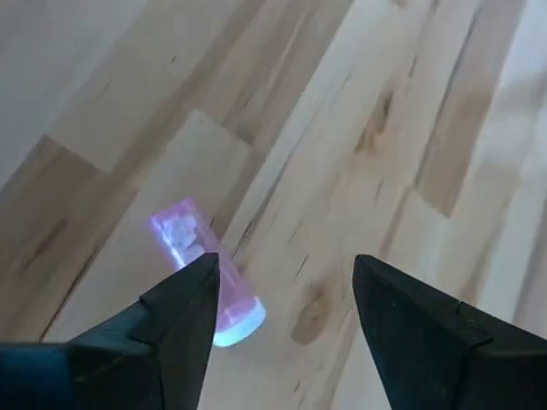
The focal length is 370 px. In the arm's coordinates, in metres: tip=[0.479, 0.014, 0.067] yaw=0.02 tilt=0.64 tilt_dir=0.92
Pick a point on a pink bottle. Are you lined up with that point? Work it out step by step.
Pink bottle: at (234, 292)
Where the gripper would land if lowered vertically: (215, 267)
Gap right in the picture: about 0.007 m
Gap up in the picture: about -0.011 m
Picture right, in the arm's axes = (cos(yaw), sin(yaw)) = (cos(0.02), sin(0.02)) = (1.000, 0.020)
Picture up, in the arm's axes = (-sin(yaw), cos(yaw)) = (-0.020, 1.000)
Move = gap right * picture right + gap up * picture up = 0.007 * (1.000, 0.020) + (-0.011) * (-0.020, 1.000) = (0.007, -0.011) m
Target = tip + move = (0.479, 0.014) + (0.007, -0.011) = (0.486, 0.003) m
Length of the move = sqrt(0.007^2 + (-0.011)^2) = 0.013 m
Lined up (within 0.02 m)? 0.013 < 0.02, so yes
